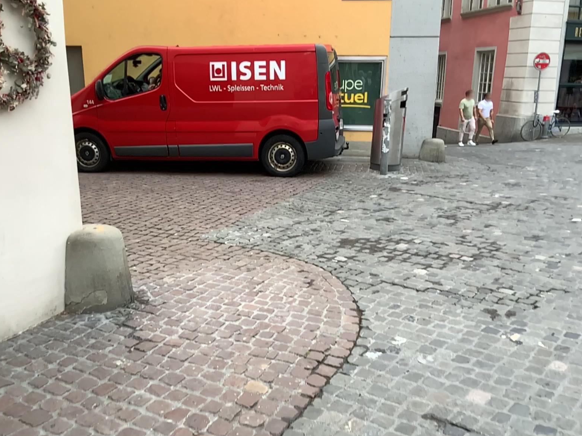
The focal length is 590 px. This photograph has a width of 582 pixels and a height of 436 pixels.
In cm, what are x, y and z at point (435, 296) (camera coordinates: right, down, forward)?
(98, 53, 403)

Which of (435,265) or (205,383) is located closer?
(205,383)

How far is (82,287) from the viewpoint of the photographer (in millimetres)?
3598

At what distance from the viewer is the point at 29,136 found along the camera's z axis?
10.7 feet

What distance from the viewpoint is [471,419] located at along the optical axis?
2538mm

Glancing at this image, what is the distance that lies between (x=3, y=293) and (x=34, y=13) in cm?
150

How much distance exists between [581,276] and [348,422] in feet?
8.81

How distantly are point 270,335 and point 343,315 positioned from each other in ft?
1.82

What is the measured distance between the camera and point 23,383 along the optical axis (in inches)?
110

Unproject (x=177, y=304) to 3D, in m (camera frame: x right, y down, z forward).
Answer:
(-0.72, 0.55, 3.75)

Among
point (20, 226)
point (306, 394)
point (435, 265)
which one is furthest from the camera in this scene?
point (435, 265)

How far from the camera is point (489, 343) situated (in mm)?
3274

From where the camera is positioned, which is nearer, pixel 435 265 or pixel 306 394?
pixel 306 394

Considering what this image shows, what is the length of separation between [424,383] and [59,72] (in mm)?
2604

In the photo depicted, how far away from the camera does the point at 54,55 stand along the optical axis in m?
3.33

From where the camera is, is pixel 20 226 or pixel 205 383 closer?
pixel 205 383

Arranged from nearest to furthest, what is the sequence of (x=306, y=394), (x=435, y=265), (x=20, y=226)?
(x=306, y=394), (x=20, y=226), (x=435, y=265)

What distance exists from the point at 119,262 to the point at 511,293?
2.61 metres

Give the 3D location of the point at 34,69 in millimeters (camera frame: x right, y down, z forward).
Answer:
(-1377, -798, 3220)

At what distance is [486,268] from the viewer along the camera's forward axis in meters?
4.61

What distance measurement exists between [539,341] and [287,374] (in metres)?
1.45

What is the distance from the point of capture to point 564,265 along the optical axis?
4.65 meters

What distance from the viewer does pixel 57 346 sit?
317cm
